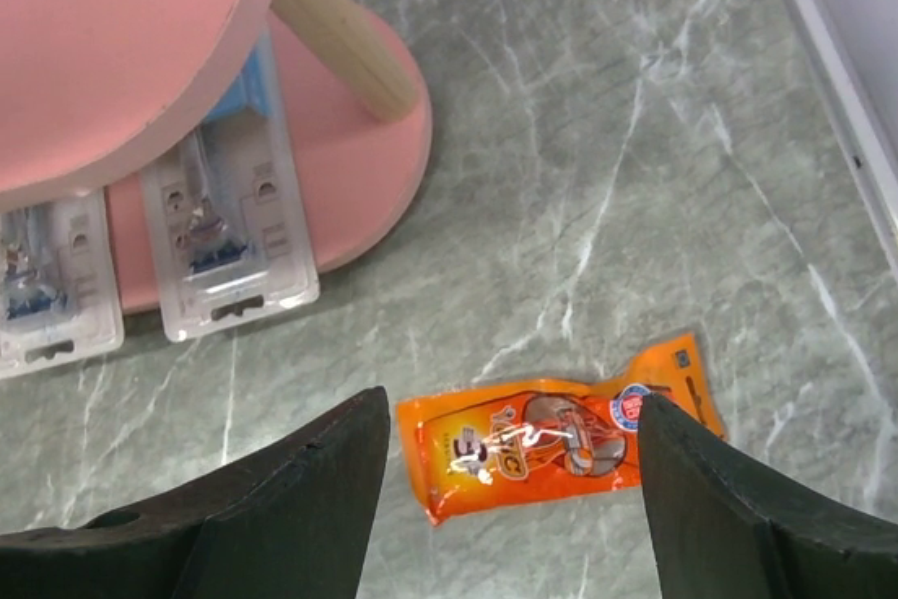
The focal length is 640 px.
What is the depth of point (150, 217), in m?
0.40
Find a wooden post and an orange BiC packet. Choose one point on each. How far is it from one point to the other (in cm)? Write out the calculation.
Wooden post: pixel (321, 13), depth ≈ 27.8 cm
Orange BiC packet: pixel (539, 440), depth ≈ 35.0 cm
Gap in the image plane ≈ 22.1 cm
Depth gap = 35.0 - 27.8 = 7.2 cm
Distance = sqrt(gap in the image plane^2 + depth gap^2) = sqrt(22.1^2 + 7.2^2) = 23.2 cm
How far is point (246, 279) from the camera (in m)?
0.38
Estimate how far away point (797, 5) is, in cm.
38.0
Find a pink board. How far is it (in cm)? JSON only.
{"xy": [361, 163], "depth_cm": 38.0}
